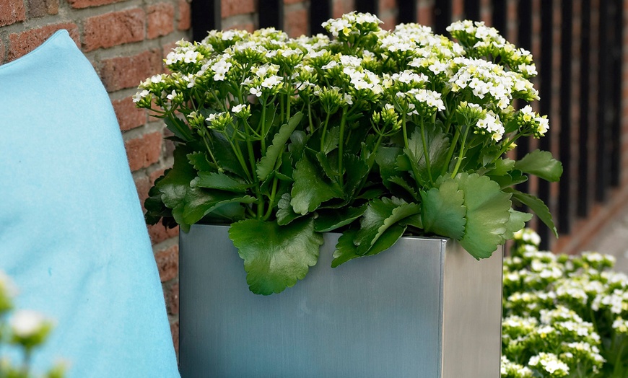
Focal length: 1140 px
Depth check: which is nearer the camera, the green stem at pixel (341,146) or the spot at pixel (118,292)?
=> The spot at pixel (118,292) is closer.
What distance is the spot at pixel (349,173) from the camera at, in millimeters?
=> 1176 mm.
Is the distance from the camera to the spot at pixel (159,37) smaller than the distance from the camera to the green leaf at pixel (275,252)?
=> No.
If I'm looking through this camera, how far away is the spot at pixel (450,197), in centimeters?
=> 110.8 cm from the camera.
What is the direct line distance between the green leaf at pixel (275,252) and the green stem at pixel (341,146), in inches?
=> I get 5.1 in.
